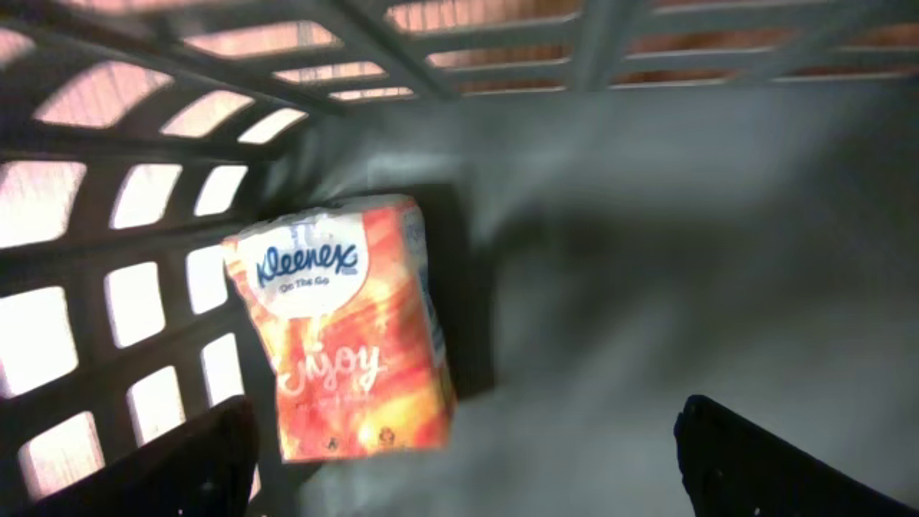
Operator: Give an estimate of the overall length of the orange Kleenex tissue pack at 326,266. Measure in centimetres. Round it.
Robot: 7
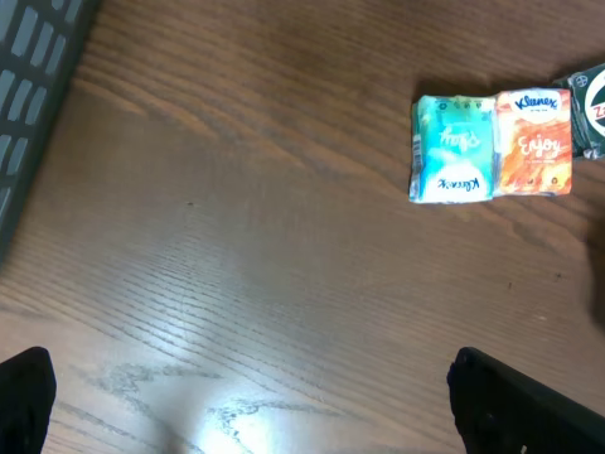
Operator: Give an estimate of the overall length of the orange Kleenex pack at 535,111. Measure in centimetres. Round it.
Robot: 7
